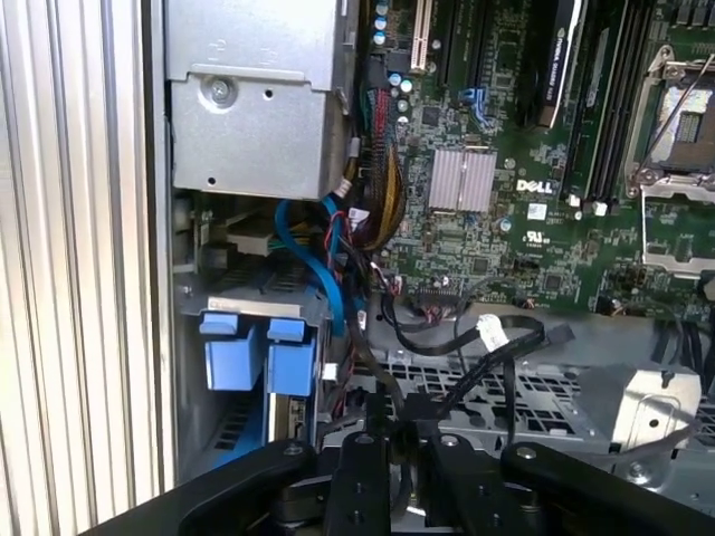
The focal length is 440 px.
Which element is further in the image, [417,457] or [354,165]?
[354,165]

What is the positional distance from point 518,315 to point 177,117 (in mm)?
282

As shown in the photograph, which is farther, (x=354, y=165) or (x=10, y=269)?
(x=354, y=165)

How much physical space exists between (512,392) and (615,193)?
163 mm

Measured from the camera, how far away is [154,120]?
17.5 centimetres

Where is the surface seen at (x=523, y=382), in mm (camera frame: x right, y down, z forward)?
(133, 88, 356)

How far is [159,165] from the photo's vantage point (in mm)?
180

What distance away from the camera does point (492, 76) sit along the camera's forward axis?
0.30m

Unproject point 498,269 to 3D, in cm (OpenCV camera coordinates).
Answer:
(10.7, -0.3, 33.7)

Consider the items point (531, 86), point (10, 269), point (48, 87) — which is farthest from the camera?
point (531, 86)

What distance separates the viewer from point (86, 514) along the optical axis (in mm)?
232

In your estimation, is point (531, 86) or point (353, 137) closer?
point (531, 86)

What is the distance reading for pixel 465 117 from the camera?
0.31 meters

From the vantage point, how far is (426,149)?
31.5 cm

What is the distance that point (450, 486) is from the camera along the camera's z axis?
8.9 cm

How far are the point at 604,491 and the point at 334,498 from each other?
0.06 metres

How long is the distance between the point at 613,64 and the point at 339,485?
31.2cm

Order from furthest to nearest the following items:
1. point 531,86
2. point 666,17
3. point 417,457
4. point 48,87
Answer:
point 666,17, point 531,86, point 48,87, point 417,457

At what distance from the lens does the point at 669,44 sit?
29.3 centimetres

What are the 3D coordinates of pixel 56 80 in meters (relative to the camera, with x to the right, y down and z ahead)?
(-0.118, -0.075, 0.170)

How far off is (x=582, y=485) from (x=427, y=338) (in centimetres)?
27.3

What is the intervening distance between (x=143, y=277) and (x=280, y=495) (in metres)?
0.13

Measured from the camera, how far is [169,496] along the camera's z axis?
0.09m
